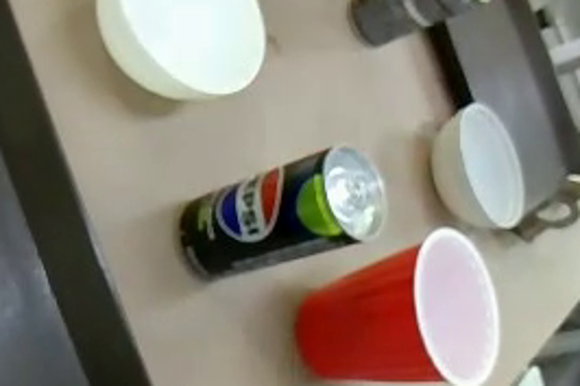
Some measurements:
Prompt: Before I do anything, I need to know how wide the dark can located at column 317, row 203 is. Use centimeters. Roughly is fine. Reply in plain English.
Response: roughly 5 centimeters

